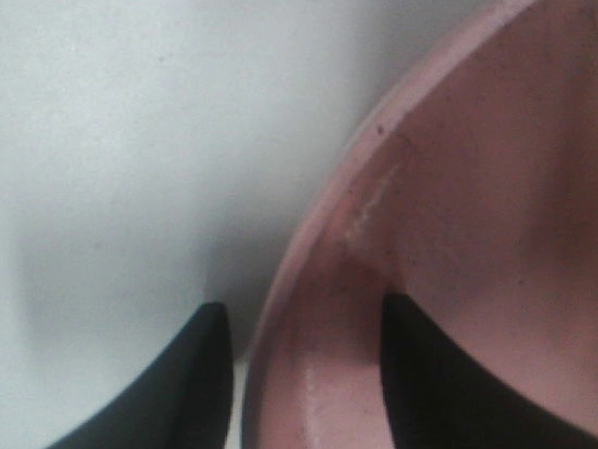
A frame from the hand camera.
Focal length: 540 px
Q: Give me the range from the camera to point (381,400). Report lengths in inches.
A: The depth is 4.9 inches.
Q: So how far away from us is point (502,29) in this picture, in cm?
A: About 10.0 centimetres.
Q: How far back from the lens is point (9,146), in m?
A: Its depth is about 0.109 metres.
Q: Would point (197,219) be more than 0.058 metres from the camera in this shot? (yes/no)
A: yes
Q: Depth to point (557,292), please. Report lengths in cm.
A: Roughly 12.1 centimetres from the viewpoint.
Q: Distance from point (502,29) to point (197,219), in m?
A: That's roughly 0.072 metres.
